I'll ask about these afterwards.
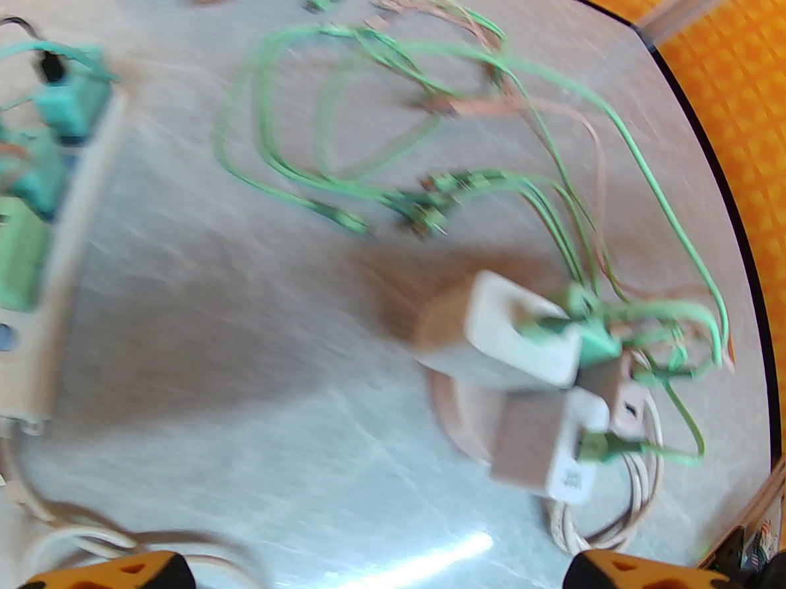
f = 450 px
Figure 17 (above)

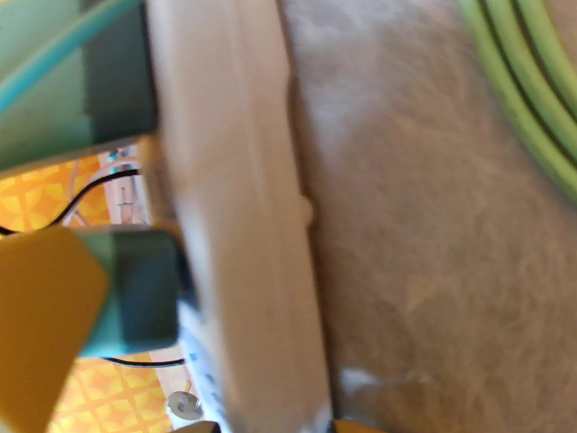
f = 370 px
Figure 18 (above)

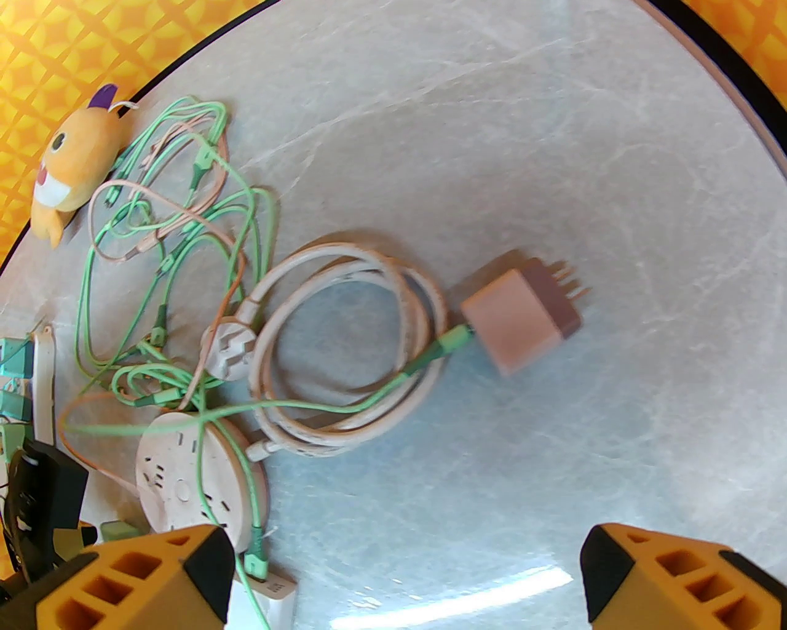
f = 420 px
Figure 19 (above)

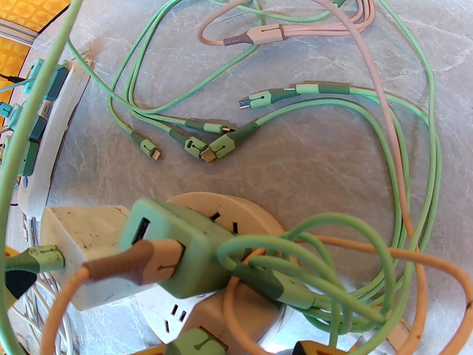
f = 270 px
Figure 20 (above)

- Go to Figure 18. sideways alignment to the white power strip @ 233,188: Left 0.8 centimeters.
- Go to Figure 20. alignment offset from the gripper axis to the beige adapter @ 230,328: Left 0.2 centimeters / up 1.7 centimeters.
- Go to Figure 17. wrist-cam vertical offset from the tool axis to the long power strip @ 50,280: Up 3.8 centimeters.
